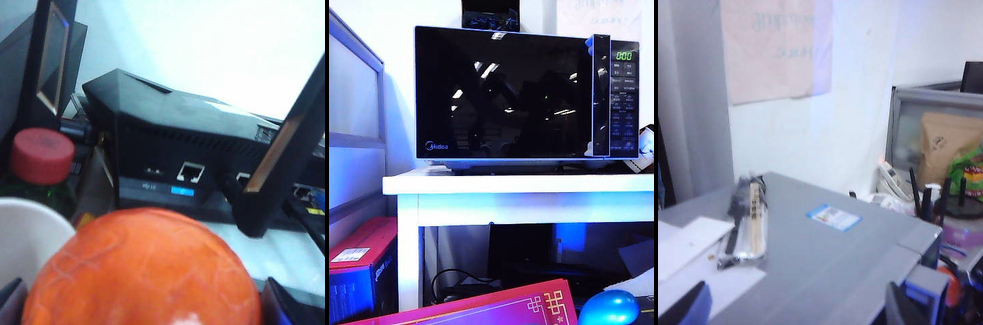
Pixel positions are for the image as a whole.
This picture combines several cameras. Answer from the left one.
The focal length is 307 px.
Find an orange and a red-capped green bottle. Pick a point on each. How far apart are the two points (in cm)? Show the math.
Orange: pixel (143, 271), depth ≈ 7.7 cm
Red-capped green bottle: pixel (41, 159), depth ≈ 14.6 cm
Difference in the image plane ≈ 6.2 cm
Depth difference = 14.6 − 7.7 = 6.9 cm
Distance = √(difference in the image plane² + depth difference²) = √(6.2² + 6.9²) = 9.3 cm
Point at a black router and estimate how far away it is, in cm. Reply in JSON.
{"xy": [184, 148], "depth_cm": 18.4}
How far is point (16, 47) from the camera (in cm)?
26.0
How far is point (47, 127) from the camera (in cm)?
17.8
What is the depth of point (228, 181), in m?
0.199
